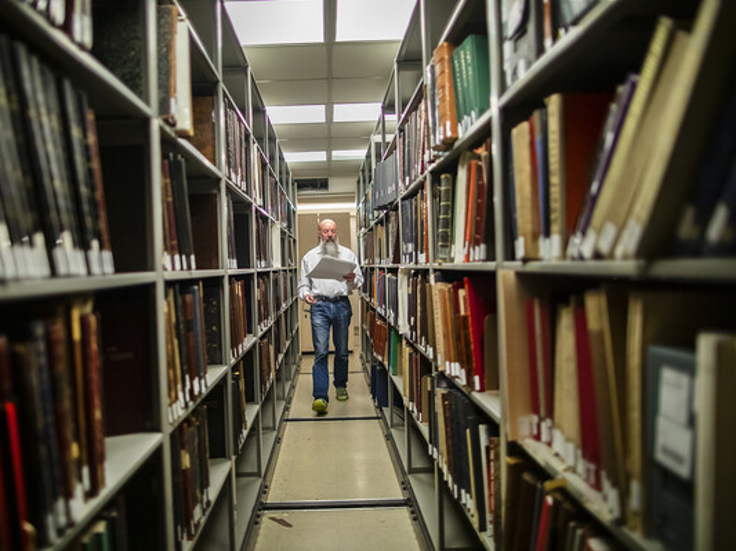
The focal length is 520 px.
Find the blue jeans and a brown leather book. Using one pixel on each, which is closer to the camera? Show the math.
Blue jeans: at (321, 340), depth ~ 436.4 cm
Brown leather book: at (94, 402), depth ~ 101.2 cm
Comparison: 101.2 < 436.4
Answer: brown leather book
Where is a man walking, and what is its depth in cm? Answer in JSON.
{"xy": [329, 314], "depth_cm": 442.7}
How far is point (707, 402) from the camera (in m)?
0.701
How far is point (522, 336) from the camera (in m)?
1.251
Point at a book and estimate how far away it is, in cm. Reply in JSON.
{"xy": [626, 147], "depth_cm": 85.0}
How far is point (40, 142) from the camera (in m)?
0.905
